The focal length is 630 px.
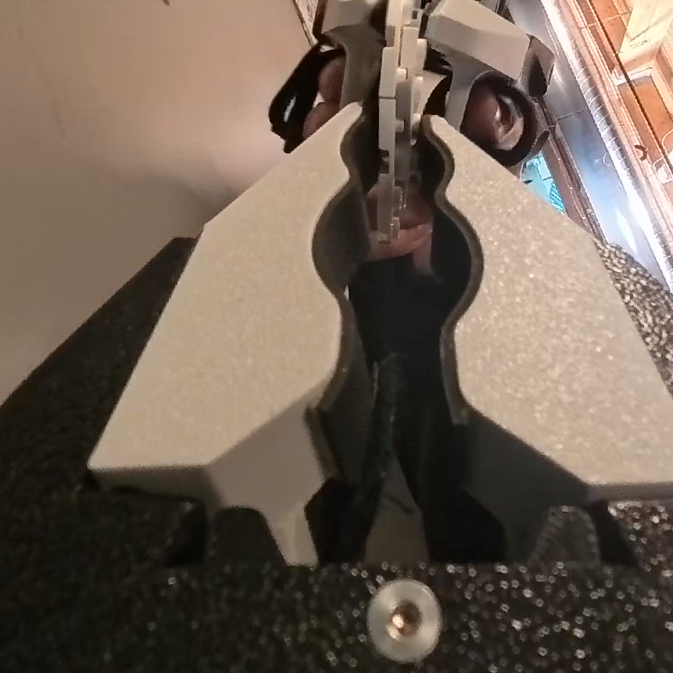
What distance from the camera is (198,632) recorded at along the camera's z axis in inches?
2.25

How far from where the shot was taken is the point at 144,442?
74 millimetres

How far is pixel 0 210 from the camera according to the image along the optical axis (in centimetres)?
11.1

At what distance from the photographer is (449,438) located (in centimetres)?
32.6

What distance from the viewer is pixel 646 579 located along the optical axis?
5.7 cm

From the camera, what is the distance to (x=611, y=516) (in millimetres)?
65

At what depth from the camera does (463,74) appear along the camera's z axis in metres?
0.16
